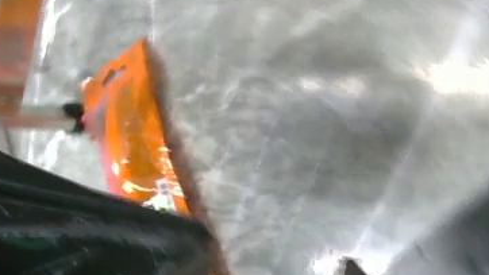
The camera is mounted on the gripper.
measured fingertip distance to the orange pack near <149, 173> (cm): 19.4
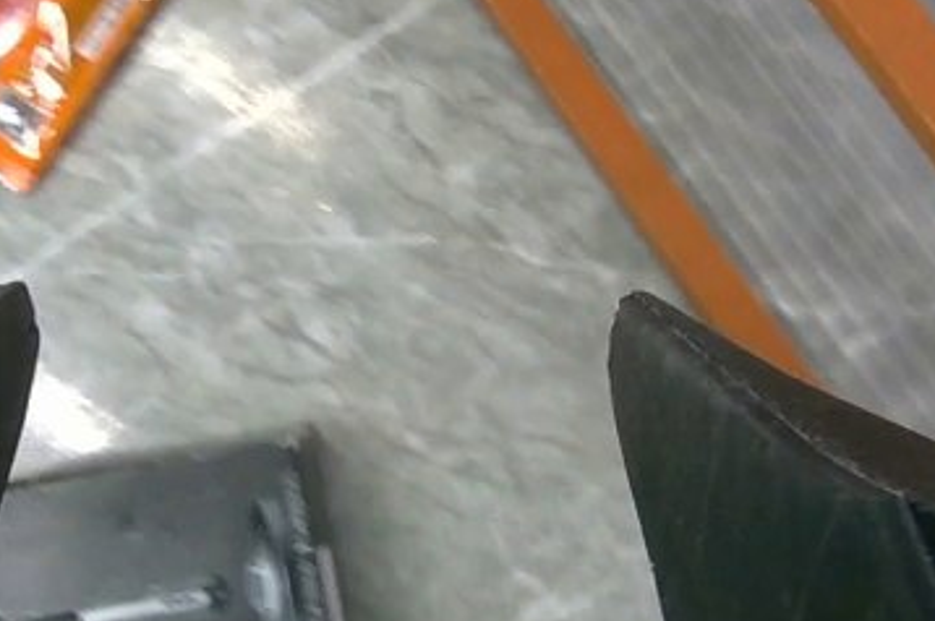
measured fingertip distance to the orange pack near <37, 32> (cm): 31.4
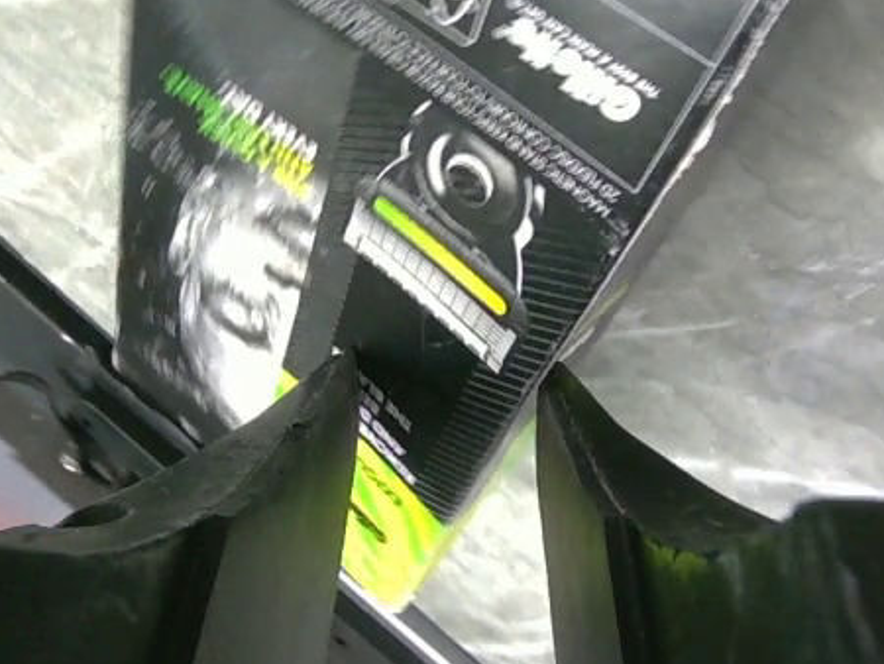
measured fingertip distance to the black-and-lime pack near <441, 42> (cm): 6.6
